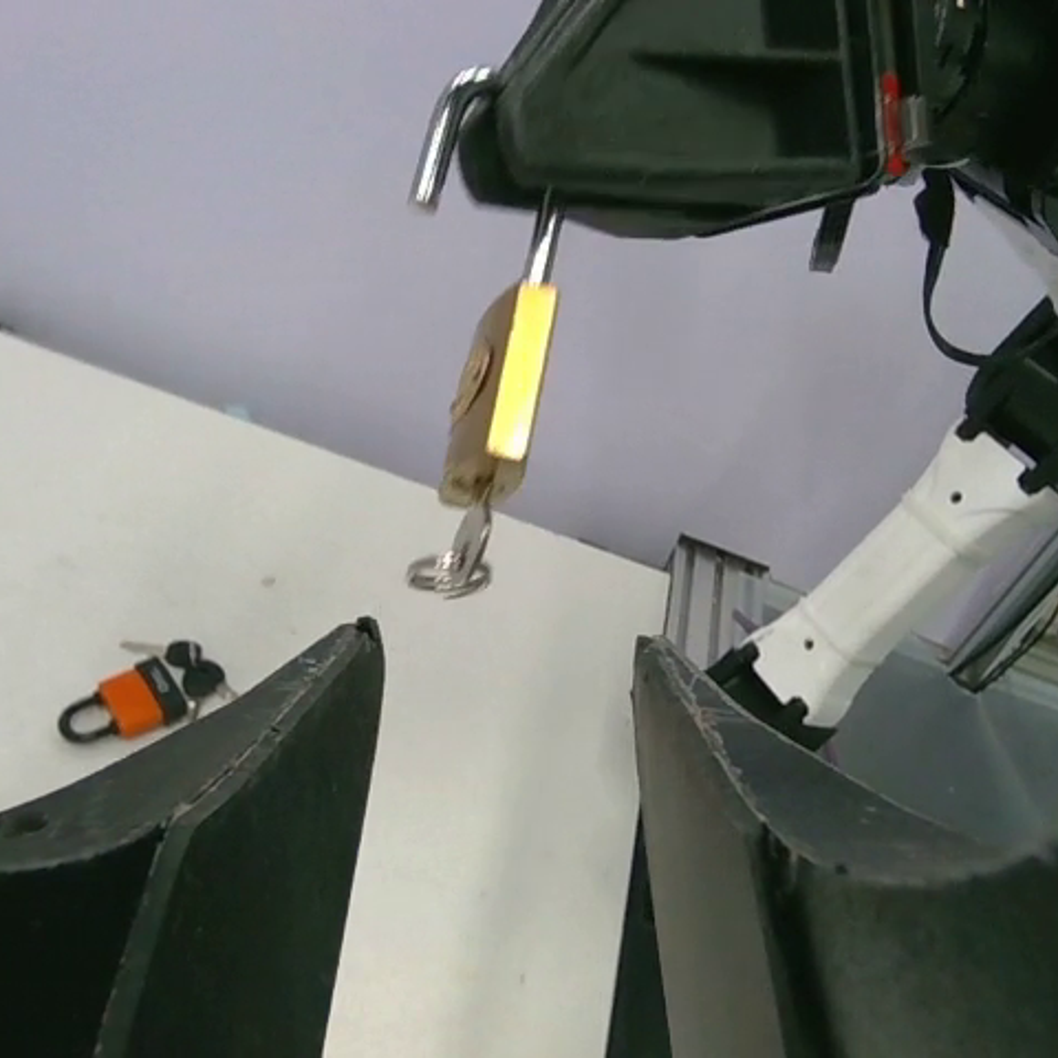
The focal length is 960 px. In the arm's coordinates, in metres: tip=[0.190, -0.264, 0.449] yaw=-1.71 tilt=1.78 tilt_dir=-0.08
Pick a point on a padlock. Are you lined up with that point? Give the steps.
Padlock: pixel (503, 373)
Going straight down, the gripper lands: below the image
Offset right in the image: about -0.009 m
Offset up in the image: about 0.035 m
Image right, in the arm's axes = (cos(yaw), sin(yaw)) = (cos(-1.71), sin(-1.71)) = (-0.139, -0.990)
Image up, in the arm's axes = (-sin(yaw), cos(yaw)) = (0.990, -0.139)
Move = offset right * image right + offset up * image up = -0.009 * (-0.139, -0.990) + 0.035 * (0.990, -0.139) = (0.036, 0.004) m
New position = tip + move = (0.190, -0.264) + (0.036, 0.004) = (0.226, -0.260) m
Distance to move = sqrt(0.036^2 + 0.004^2) = 0.036 m
Lined up (within 0.02 m)? 0.036 >= 0.02, so no
